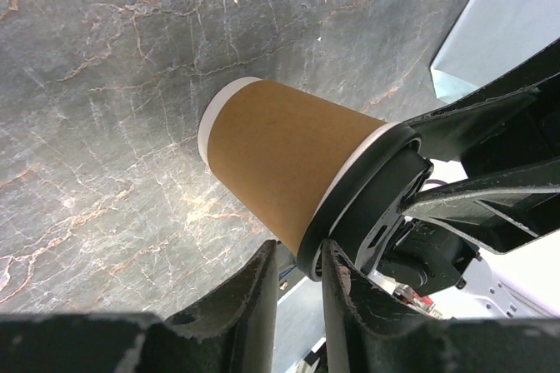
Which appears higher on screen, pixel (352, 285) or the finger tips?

In the photo, the finger tips appear higher than pixel (352, 285).

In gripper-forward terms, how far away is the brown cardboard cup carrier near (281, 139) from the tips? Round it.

Roughly 0.04 meters ahead of the tips.

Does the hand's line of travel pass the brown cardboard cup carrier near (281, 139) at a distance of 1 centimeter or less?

no

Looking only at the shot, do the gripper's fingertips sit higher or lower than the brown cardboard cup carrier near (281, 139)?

The gripper's fingertips are lower in the shot.

